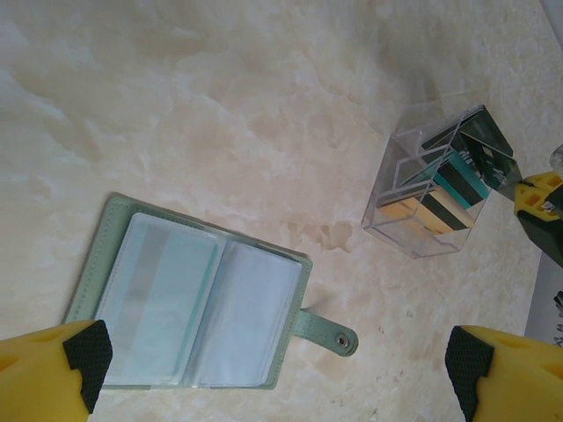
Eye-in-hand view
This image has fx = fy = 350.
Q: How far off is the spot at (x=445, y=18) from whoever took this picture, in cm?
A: That's 36.4 centimetres.
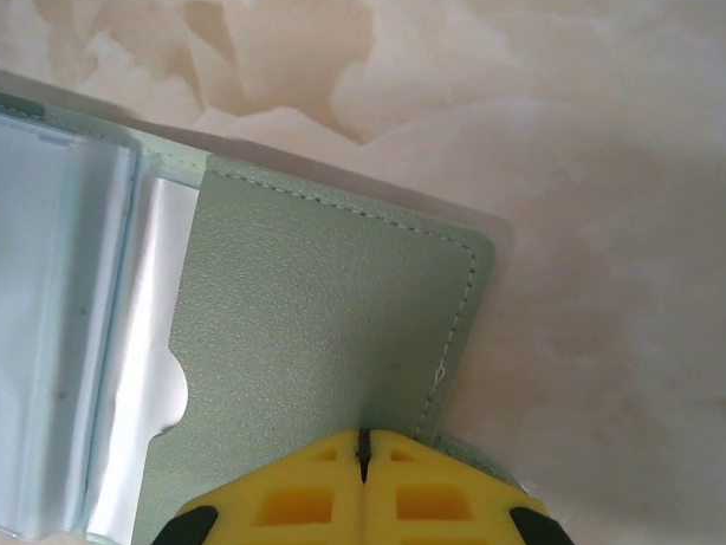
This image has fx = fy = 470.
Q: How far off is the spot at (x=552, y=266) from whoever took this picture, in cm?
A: That's 8.5 centimetres.
